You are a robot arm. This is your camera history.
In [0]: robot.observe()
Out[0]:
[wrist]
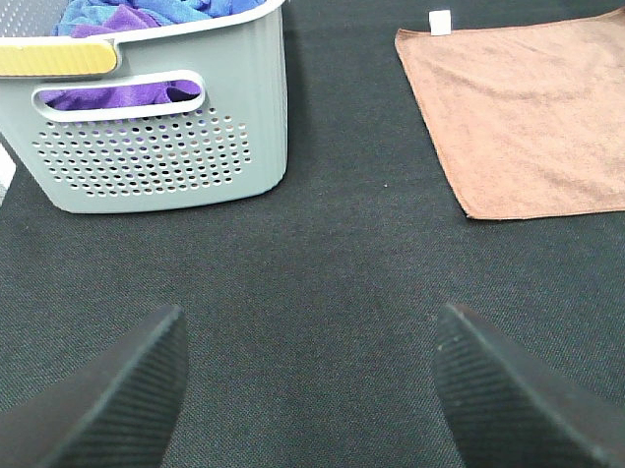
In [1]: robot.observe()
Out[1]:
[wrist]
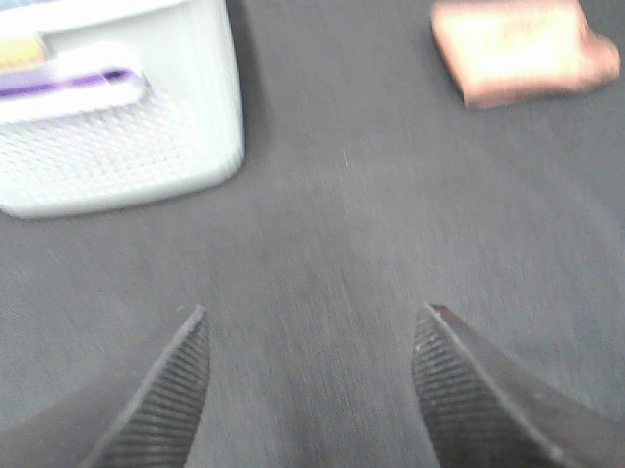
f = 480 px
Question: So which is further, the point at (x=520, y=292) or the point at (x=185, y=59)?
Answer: the point at (x=520, y=292)

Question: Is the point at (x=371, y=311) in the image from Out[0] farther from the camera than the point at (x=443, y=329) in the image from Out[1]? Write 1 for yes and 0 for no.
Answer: 1

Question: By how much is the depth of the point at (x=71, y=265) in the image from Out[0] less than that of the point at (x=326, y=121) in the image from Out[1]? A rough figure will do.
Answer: 3 inches

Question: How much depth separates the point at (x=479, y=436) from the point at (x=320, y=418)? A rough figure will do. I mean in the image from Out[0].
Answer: approximately 10 inches

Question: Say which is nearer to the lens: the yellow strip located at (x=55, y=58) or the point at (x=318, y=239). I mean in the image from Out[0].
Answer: the yellow strip located at (x=55, y=58)

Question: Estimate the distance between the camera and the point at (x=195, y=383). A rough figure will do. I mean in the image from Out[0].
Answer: approximately 14 inches

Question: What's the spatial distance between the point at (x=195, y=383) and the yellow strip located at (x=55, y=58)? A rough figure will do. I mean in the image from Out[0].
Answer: approximately 10 inches

